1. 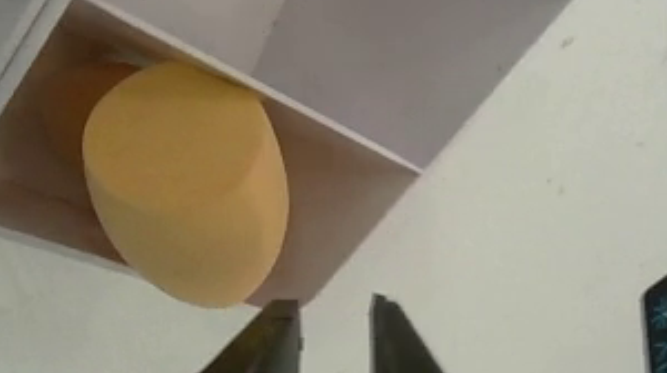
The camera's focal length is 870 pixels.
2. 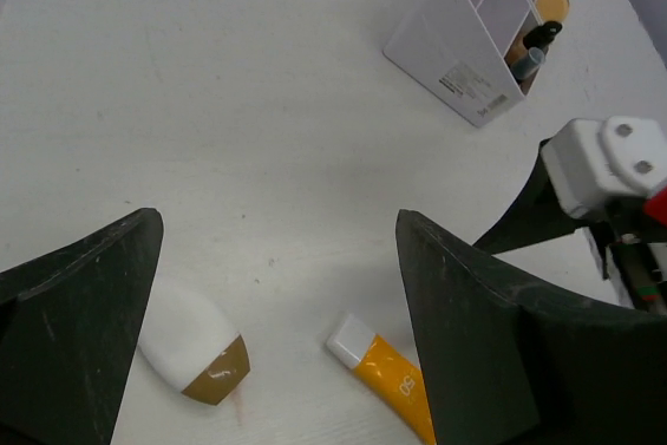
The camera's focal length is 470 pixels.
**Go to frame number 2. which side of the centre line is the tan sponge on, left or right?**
right

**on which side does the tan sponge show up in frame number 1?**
left

